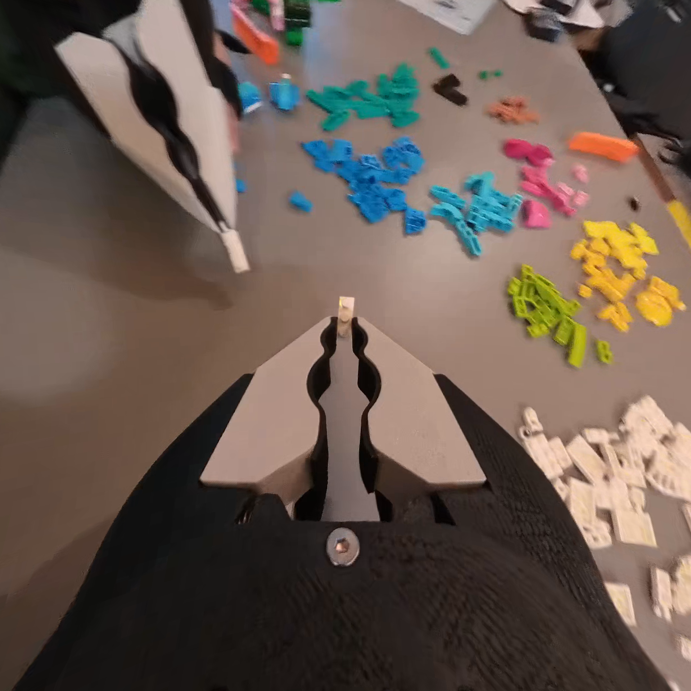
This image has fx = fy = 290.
Operator: The spot at pixel 631,545: how much farther than the spot at pixel 154,629 in millimeters? Roughly is fine. Return JSON.
Robot: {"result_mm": 132}
Operator: Compare the spot at pixel 245,375 with the spot at pixel 188,57: which one is closer to the camera? Return JSON.
Robot: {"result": "spot at pixel 245,375"}
Operator: Find the depth of the spot at pixel 355,505. [millimeters] Roughly is fine. Return JSON.
Robot: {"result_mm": 158}
Operator: How far is the spot at pixel 645,43 from me, looking through this camera in millimeters? Roughly is fine. Return JSON.
Robot: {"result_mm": 419}
Operator: what depth is the spot at pixel 269,87 at
[millimeters] Roughly is fine. Return JSON.
Robot: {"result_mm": 267}
